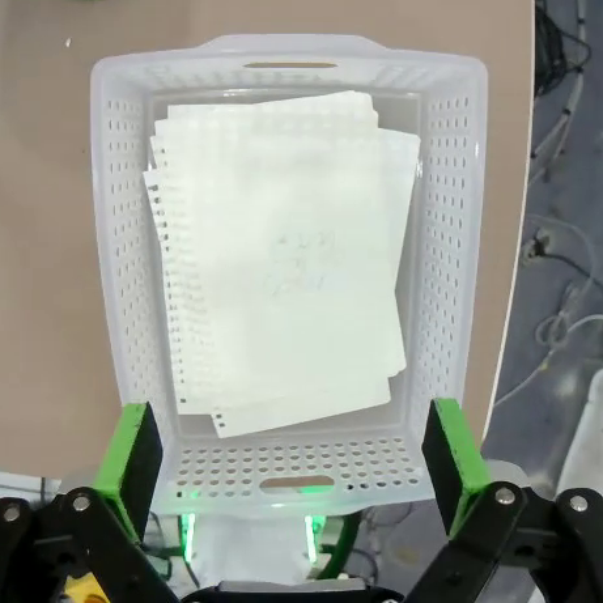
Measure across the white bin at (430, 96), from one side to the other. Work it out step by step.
True size ≈ 21.2 cm
Edges: (102, 275), (475, 275)
Size in the image = 475 − 102 = 373 px
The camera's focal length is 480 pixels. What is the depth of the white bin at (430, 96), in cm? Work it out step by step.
Depth = focal length × true size / size in the image = 480 × 21.2 / 373 = 27.3 cm
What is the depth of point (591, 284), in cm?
136.1
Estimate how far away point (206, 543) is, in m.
0.471
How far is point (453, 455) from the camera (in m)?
0.116
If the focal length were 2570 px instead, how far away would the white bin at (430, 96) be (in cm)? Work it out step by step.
Depth = focal length × true size / size in the image = 2570 × 21.2 / 373 = 146.1 cm
